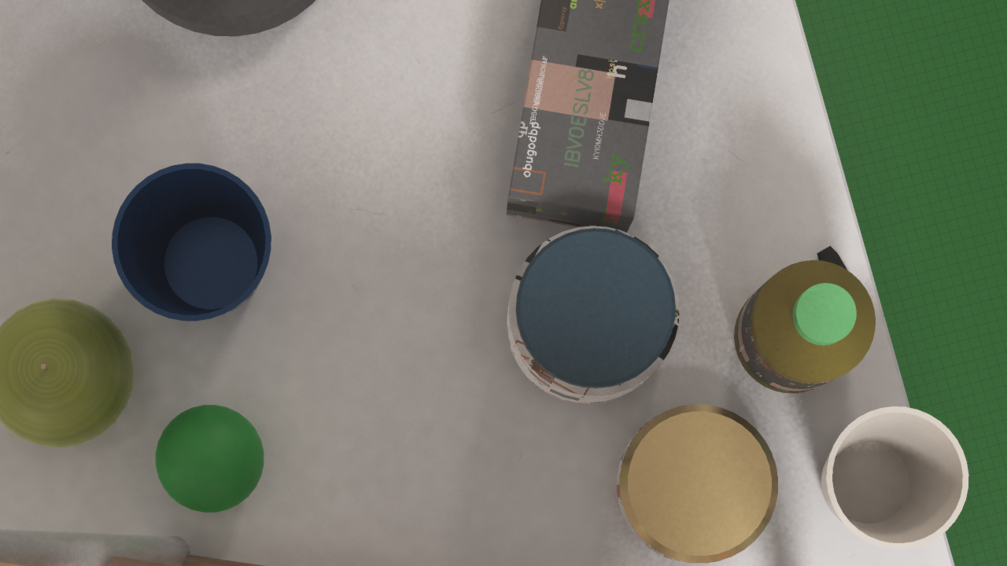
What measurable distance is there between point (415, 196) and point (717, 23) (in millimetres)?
195

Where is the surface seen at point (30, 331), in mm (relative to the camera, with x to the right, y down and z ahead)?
(-246, 25, 1251)

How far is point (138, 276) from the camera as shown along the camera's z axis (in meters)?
1.256

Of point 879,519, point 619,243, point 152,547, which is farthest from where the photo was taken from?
point 879,519

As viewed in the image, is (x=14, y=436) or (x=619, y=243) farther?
(x=14, y=436)

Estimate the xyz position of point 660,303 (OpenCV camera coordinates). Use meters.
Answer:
(0.080, 0.011, 1.227)

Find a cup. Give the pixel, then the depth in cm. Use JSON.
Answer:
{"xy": [896, 478], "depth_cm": 131.2}

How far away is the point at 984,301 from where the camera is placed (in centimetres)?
194.1

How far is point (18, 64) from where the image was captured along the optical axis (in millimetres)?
1335

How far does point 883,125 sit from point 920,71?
0.179 feet

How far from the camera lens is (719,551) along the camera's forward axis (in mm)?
1276

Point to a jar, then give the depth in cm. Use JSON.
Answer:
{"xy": [592, 314], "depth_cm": 122.6}

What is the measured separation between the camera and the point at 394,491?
4.305ft

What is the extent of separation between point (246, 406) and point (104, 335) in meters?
0.097

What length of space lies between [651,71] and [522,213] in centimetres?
10.9

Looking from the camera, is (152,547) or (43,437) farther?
(43,437)

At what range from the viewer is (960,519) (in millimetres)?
1921

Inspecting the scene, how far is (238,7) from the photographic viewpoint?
51.37 inches

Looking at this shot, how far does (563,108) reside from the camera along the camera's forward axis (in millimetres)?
1265
